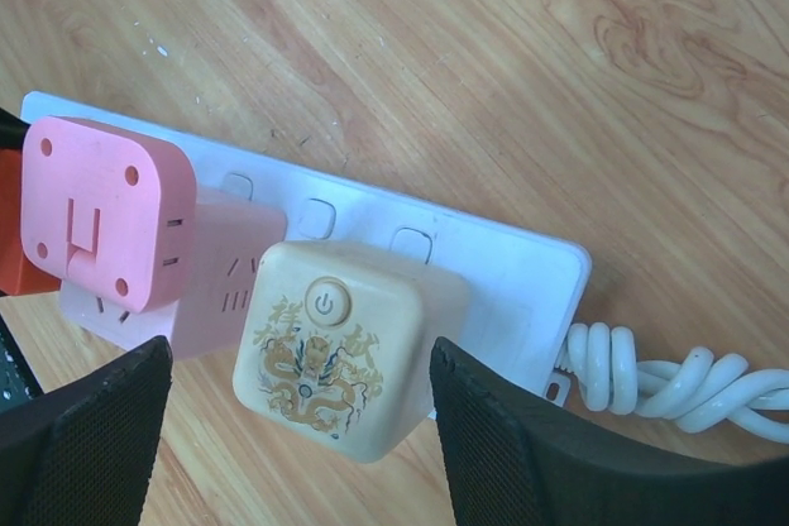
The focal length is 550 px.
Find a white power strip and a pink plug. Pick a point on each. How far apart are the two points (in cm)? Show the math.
White power strip: pixel (498, 268), depth ≈ 19.3 cm
Pink plug: pixel (106, 218), depth ≈ 17.0 cm
Gap in the image plane ≈ 13.1 cm
Depth gap = 19.3 − 17.0 = 2.3 cm
Distance = √(gap in the image plane² + depth gap²) = √(13.1² + 2.3²) = 13.3 cm
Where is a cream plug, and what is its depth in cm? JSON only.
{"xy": [340, 350], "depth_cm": 15.8}
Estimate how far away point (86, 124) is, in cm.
17.4
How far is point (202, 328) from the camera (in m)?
0.202
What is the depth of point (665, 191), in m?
0.196
